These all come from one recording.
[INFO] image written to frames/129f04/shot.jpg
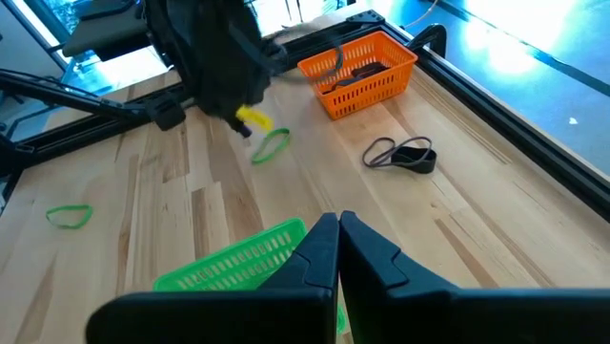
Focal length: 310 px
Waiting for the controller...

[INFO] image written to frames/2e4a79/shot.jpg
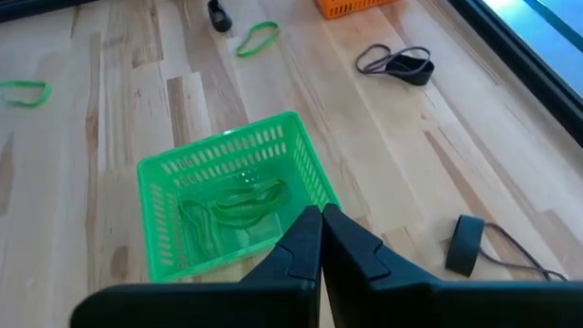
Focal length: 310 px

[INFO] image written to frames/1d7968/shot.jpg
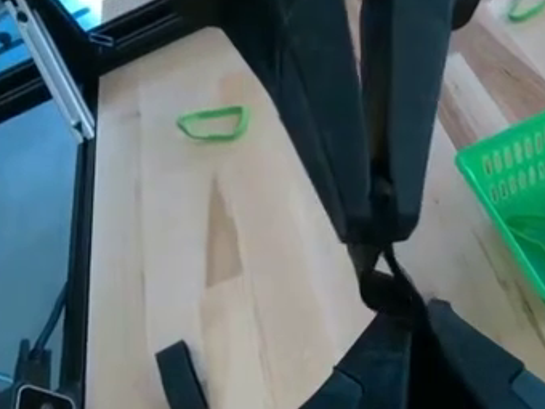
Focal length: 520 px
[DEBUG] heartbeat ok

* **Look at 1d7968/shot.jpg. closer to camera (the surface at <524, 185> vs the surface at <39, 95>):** The surface at <524, 185>
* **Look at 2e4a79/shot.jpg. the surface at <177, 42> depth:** 43.4 centimeters
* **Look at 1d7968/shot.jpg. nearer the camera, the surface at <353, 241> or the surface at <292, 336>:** The surface at <353, 241>
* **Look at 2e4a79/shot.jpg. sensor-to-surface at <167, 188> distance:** 29.8 centimeters
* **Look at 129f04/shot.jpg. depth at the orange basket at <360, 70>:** 52.4 centimeters
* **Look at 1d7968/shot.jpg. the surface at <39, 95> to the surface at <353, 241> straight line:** 66.2 centimeters
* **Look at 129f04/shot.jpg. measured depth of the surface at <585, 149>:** 132.8 centimeters
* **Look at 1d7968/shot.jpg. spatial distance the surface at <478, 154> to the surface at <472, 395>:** 26.5 centimeters
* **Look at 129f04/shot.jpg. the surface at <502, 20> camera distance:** 213.0 centimeters
